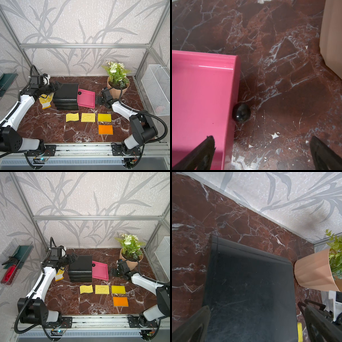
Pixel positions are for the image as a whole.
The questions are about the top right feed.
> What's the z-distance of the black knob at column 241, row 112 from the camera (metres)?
It's about 0.144 m away.
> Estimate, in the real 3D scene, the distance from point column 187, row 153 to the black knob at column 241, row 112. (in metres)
~0.113 m
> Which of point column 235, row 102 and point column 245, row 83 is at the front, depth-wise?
point column 235, row 102
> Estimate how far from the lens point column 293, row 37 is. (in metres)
About 0.195 m from the camera.
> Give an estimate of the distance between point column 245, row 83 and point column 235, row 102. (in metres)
Looks like 0.055 m.
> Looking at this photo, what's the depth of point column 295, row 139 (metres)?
Around 0.156 m.
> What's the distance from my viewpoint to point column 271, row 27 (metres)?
0.216 m, roughly.
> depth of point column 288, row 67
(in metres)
0.185 m, roughly.
